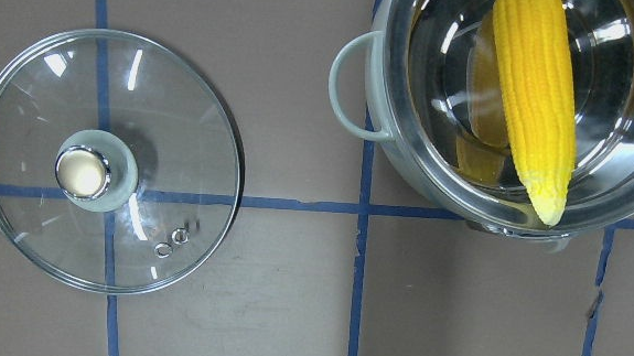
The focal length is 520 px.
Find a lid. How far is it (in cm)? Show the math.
Location: (116, 150)
Endpoints: (115, 31), (115, 293)
Size in pixels = 293 - 31 = 262 px
Real size ~ 23.6 cm
Depth = focal length * real size / size in pixels = 520 * 23.6 / 262 = 46.8 cm
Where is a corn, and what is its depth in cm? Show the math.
Location: (528, 20)
Endpoints: (505, 111), (573, 104)
Size in pixels = sqrt((573 - 505)**2 + (111 - 104)**2) = 68 px
Real size ~ 4.6 cm
Depth = focal length * real size / size in pixels = 520 * 4.6 / 68 = 35.2 cm
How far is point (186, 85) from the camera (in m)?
0.456
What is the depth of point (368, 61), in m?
0.350
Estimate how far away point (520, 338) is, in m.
0.516
